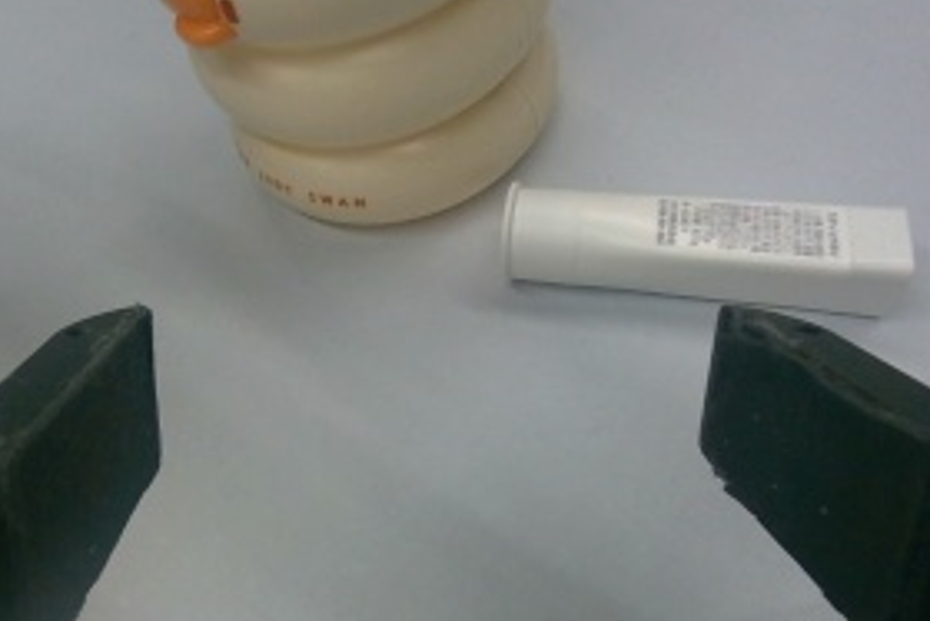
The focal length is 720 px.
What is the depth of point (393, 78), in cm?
16.8
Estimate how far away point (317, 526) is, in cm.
17.4
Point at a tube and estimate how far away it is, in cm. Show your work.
Location: (705, 247)
Opposite edges: (706, 296), (711, 200)
Apparent size = √((711 − 706)² + (296 − 200)²) = 96 px
True size ≈ 2.3 cm
Depth = focal length × true size ÷ apparent size = 720 × 2.3 ÷ 96 = 17.2 cm
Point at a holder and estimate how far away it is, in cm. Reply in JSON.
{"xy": [376, 54], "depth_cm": 16.5}
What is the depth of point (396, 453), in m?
0.179
